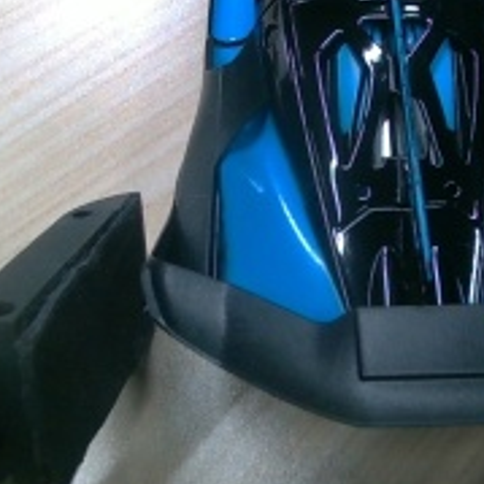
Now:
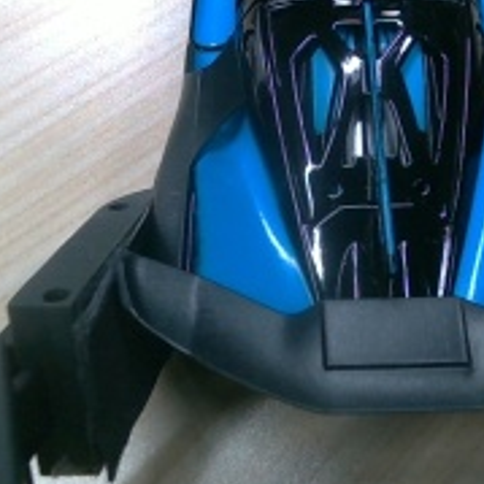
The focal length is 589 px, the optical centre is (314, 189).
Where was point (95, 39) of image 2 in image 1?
[111, 19]
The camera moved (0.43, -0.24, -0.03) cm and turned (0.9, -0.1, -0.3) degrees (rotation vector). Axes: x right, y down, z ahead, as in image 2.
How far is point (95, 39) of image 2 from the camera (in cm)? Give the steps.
Same point in image 1: (111, 19)
Lens distortion: small
With the camera's turn undone = (111, 19) rotated by (-0.9, 0.1, 0.3) degrees = (114, 28)
Parallax in x = 114 − 95 = 19 px
Pixels from centre = 114 − 314 = -200 px
Depth = (focal length × move right − pixels from centre × move ahead) ÷ parallax = (589 × 0.43 − (-200) × (-0.03)) ÷ 19 = (253.27 − 6) ÷ 19 = 247.27 ÷ 19 = 13.0 cm
